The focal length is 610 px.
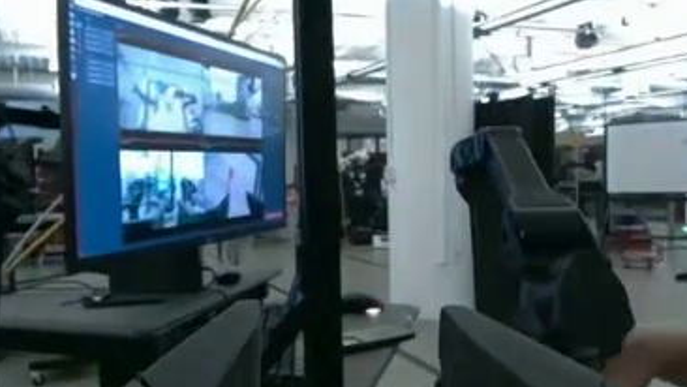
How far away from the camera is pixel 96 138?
2.925 ft

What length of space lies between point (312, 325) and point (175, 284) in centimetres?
52.1

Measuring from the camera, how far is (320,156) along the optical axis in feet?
2.16

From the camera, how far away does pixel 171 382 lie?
7.2cm

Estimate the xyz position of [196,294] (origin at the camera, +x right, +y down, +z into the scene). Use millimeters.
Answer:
(-279, 189, 1121)

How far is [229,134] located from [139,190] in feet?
0.96

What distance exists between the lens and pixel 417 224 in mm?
3963

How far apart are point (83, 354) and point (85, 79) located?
0.42m

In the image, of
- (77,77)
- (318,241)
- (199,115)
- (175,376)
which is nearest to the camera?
(175,376)

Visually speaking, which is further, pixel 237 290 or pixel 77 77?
pixel 237 290

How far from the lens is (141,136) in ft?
3.23

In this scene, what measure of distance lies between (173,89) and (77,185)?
280 mm

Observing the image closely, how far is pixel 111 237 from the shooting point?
0.92m

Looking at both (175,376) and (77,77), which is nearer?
(175,376)

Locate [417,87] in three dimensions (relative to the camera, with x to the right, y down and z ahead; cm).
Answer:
(46.1, -67.0, 395.4)

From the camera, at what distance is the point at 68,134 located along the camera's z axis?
0.84m

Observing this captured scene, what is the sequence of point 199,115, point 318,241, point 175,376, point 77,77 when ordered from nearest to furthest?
point 175,376, point 318,241, point 77,77, point 199,115

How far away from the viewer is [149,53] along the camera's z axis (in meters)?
1.00

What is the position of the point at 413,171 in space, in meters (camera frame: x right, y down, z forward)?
(0.441, -0.134, 3.956)

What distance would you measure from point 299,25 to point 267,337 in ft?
1.14

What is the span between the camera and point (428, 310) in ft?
13.02

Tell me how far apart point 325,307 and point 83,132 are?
464mm
